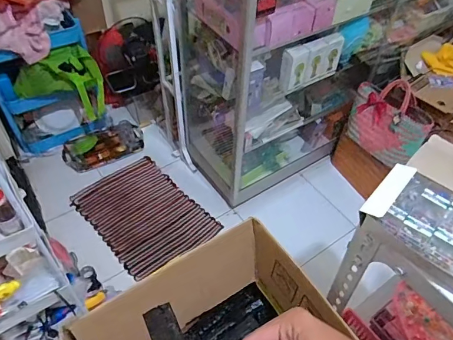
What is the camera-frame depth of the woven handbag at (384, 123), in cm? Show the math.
Opposite edges: (358, 87), (424, 142)
Physical size across the line of sight ~ 35.2 cm
Apparent size = sqrt((424 - 358)**2 + (142 - 87)**2) = 86 px
Focal length ~ 400 px
Depth = focal length * physical size / apparent size = 400 * 35.2 / 86 = 163.7 cm
